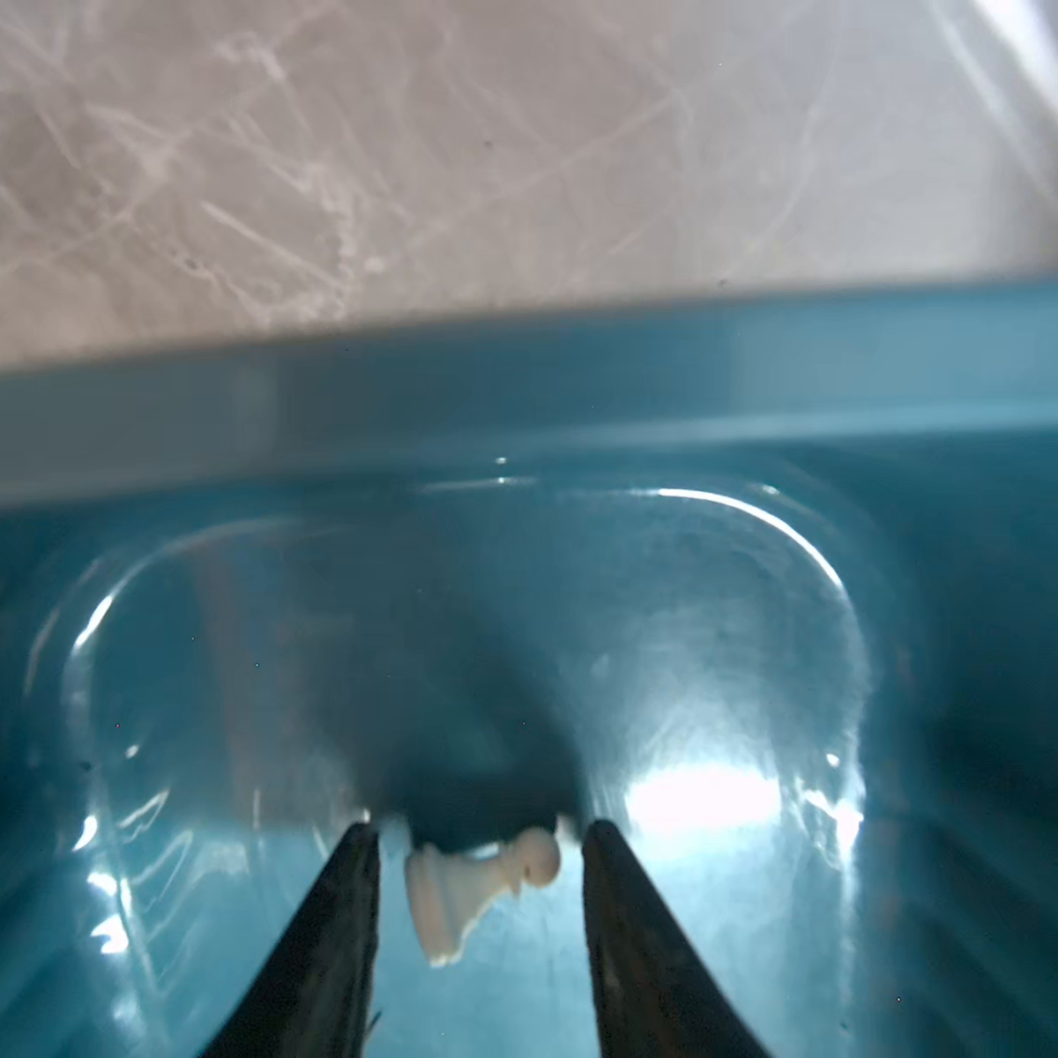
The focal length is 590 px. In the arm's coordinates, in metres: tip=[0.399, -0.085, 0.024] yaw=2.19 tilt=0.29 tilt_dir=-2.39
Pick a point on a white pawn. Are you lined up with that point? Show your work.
White pawn: pixel (464, 884)
Spot straight below the gripper: (477, 836)
Error right in the image ≈ -0.002 m
Error up in the image ≈ -0.007 m
Image right, in the arm's axes = (cos(yaw), sin(yaw)) = (cos(2.19), sin(2.19)) = (-0.580, 0.814)
Image up, in the arm's axes = (-sin(yaw), cos(yaw)) = (-0.814, -0.580)
Move = error right · image right + error up · image up = -0.002 · (-0.580, 0.814) + (-0.007) · (-0.814, -0.580) = (0.007, 0.002) m
Target = tip + move = (0.399, -0.085) + (0.007, 0.002) = (0.406, -0.083) m
Distance to move = √(0.007² + 0.002²) = 0.007 m
Lined up (within 0.02 m)? 0.007 < 0.02, so yes
